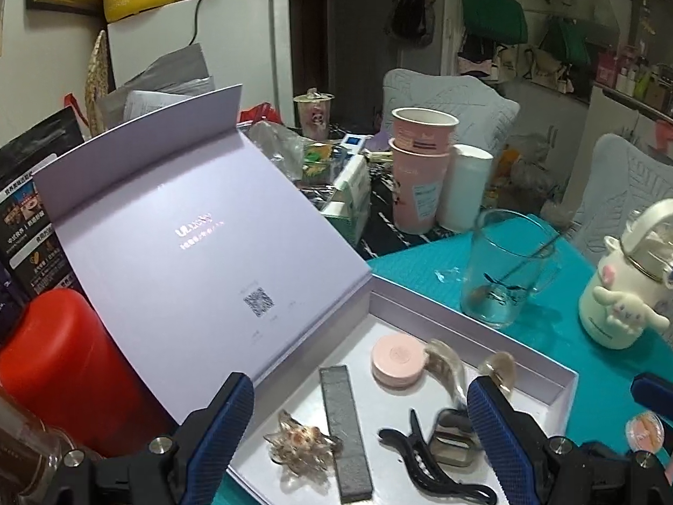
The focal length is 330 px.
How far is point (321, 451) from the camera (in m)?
0.22
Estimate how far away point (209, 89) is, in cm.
40.4
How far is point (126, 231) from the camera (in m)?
0.23
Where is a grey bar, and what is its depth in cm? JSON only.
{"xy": [346, 436], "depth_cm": 24.1}
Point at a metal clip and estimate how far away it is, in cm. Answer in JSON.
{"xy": [453, 439], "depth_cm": 25.1}
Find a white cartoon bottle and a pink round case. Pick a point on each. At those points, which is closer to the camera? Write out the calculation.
White cartoon bottle: at (633, 280), depth ≈ 25.4 cm
Pink round case: at (398, 362), depth ≈ 29.0 cm
Compare the depths: 25.4 < 29.0
Closer to the camera: white cartoon bottle
